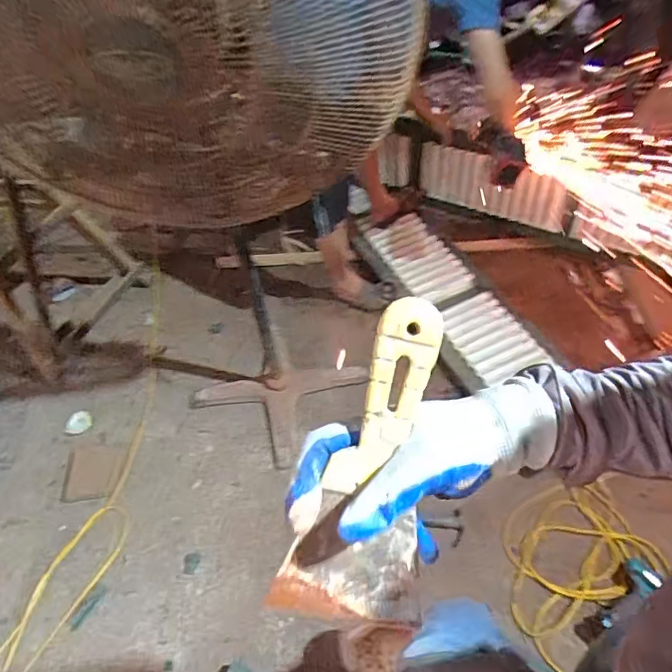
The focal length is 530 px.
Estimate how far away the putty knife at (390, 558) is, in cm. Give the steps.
Edges: (396, 299), (366, 621)
Actual span across the view ≈ 19.5 cm
Apparent span = sqrt((396 - 366)^2 + (621 - 299)^2) = 323 px
Distance = focal length * actual span / apparent span = 530 * 19.5 / 323 = 32.0 cm
